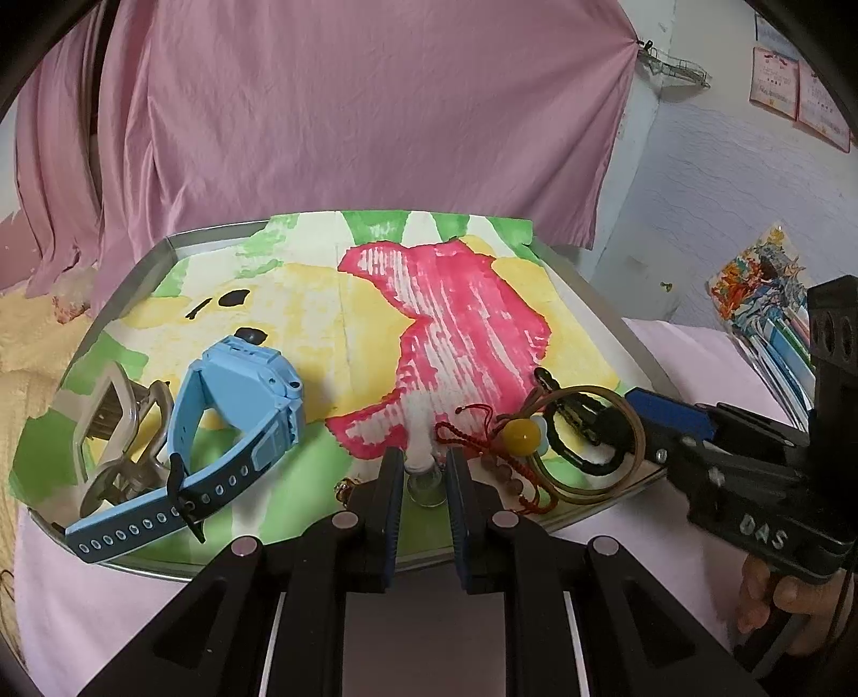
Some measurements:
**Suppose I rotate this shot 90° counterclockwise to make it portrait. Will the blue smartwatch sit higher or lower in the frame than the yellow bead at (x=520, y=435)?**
Lower.

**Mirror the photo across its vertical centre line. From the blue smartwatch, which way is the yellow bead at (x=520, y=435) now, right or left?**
Left.

